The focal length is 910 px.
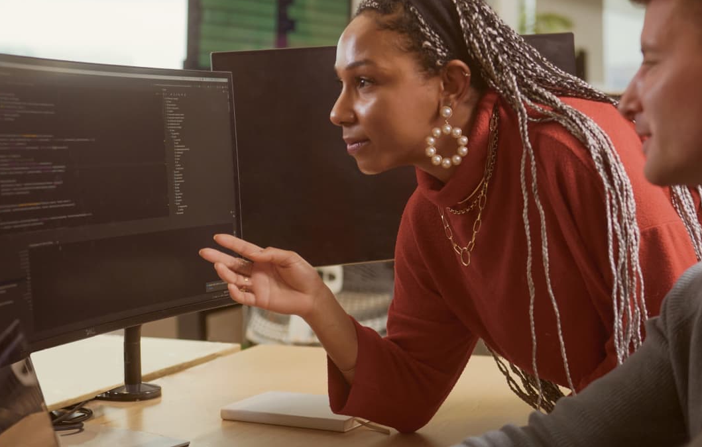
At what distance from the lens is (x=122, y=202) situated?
1.14 m

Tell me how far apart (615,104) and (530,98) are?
0.55 ft

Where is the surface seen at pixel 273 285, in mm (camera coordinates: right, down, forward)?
(-105, 84, 1230)

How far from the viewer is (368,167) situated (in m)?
1.28

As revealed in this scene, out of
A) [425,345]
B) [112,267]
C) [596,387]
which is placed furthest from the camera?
[425,345]

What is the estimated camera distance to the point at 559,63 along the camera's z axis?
1531 mm

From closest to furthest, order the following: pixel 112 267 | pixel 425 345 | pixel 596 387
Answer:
1. pixel 596 387
2. pixel 112 267
3. pixel 425 345

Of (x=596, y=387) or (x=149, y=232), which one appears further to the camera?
(x=149, y=232)

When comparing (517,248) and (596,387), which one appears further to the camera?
(517,248)

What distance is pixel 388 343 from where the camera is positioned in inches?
53.0

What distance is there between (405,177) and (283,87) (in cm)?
26

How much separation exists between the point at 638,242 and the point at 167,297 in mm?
613

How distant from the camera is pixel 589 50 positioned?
20.9ft

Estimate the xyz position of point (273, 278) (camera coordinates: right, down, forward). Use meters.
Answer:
(-0.11, 0.08, 1.24)

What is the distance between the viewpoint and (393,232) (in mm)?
1577

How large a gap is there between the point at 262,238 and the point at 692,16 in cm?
90

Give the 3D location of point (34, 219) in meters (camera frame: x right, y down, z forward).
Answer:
(-0.36, 0.00, 1.02)

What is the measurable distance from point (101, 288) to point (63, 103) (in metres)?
0.23

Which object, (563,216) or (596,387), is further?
(563,216)

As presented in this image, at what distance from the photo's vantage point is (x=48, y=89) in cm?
105

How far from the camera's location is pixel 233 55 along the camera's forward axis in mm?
1498

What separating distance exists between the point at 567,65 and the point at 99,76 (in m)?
0.80

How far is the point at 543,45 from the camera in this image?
153 centimetres
